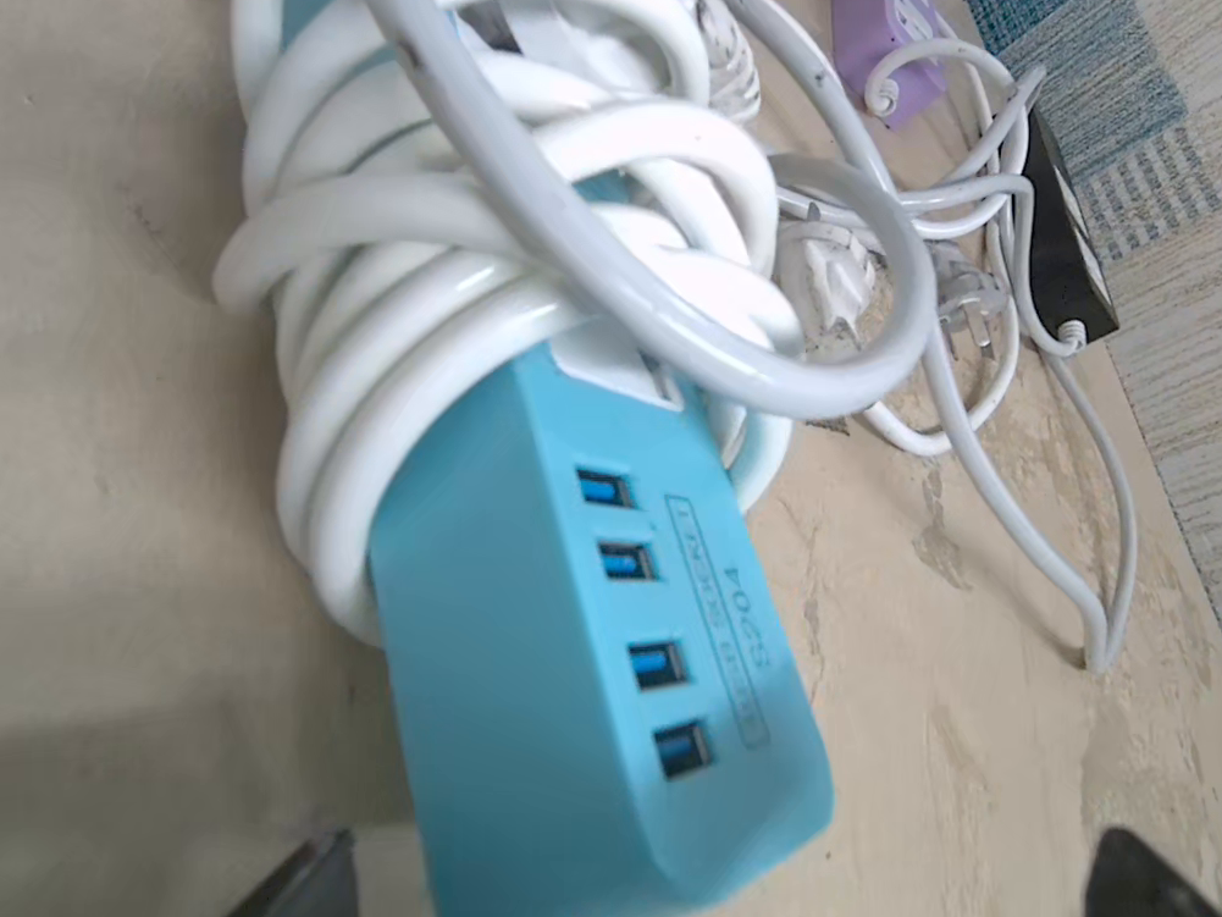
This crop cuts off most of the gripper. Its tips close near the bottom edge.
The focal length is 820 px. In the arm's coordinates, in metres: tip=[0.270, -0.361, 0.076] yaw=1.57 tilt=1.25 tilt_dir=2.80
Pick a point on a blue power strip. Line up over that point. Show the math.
Blue power strip: at (600, 699)
Spot straight below the gripper: (729, 864)
Offset right in the picture ≈ -0.026 m
Offset up in the picture ≈ 0.011 m
Picture right, in the arm's axes = (cos(yaw), sin(yaw)) = (cos(1.57), sin(1.57)) = (0.001, 1.000)
Picture up, in the arm's axes = (-sin(yaw), cos(yaw)) = (-1.000, 0.001)
Move = offset right × picture right + offset up × picture up = -0.026 × (0.001, 1.000) + 0.011 × (-1.000, 0.001) = (-0.011, -0.026) m
Target = tip + move = (0.270, -0.361) + (-0.011, -0.026) = (0.259, -0.387) m
Distance to move = √((-0.011)² + (-0.026)²) = 0.028 m
Already lined up (within 0.02 m)? 0.028 ≥ 0.02, so no
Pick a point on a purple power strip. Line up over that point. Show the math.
Purple power strip: at (884, 11)
Spot straight below the gripper: (729, 864)
Offset right in the picture ≈ 0.113 m
Offset up in the picture ≈ 0.331 m
Picture right, in the arm's axes = (cos(yaw), sin(yaw)) = (cos(1.57), sin(1.57)) = (0.001, 1.000)
Picture up, in the arm's axes = (-sin(yaw), cos(yaw)) = (-1.000, 0.001)
Move = offset right × picture right + offset up × picture up = 0.113 × (0.001, 1.000) + 0.331 × (-1.000, 0.001) = (-0.331, 0.113) m
Target = tip + move = (0.270, -0.361) + (-0.331, 0.113) = (-0.061, -0.248) m
Distance to move = √((-0.331)² + 0.113²) = 0.350 m
Already lined up (within 0.02 m)? 0.350 ≥ 0.02, so no
